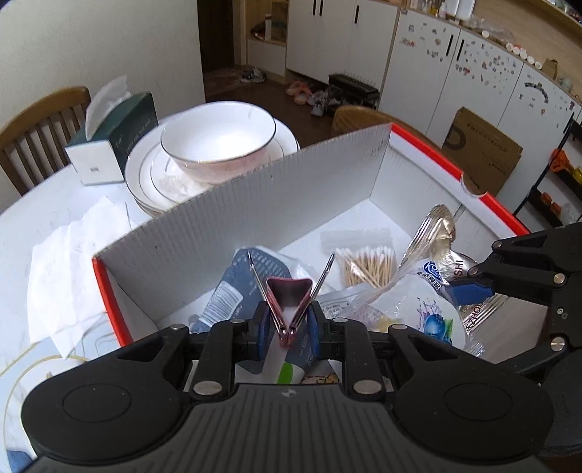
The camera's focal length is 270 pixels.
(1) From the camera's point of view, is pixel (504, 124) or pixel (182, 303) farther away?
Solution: Of pixel (182, 303) and pixel (504, 124), the camera is farther from pixel (504, 124).
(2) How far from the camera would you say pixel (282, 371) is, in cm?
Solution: Along the camera's viewing axis, pixel (282, 371) is 15.9 cm out.
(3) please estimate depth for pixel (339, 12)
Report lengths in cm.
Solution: The distance from the camera to pixel (339, 12) is 139.9 cm.
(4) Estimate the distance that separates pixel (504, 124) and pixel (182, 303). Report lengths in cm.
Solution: The actual distance between pixel (504, 124) and pixel (182, 303) is close to 171.7 cm.
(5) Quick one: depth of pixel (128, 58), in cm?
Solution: Pixel (128, 58) has a depth from the camera of 71.1 cm.
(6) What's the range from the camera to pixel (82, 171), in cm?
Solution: Along the camera's viewing axis, pixel (82, 171) is 29.7 cm out.
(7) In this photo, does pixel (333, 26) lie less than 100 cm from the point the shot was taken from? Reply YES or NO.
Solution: NO.
